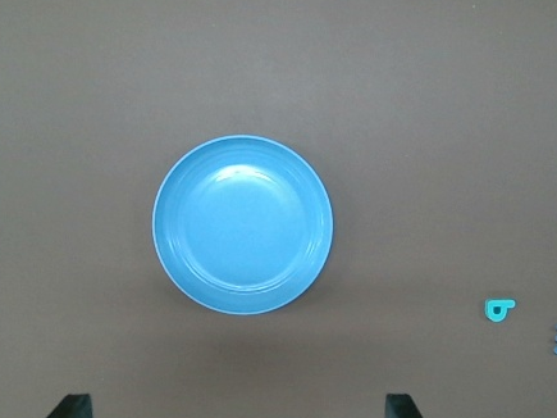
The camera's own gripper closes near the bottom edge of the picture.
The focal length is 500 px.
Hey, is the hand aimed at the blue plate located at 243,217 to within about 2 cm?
No.

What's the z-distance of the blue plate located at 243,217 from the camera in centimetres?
56.1

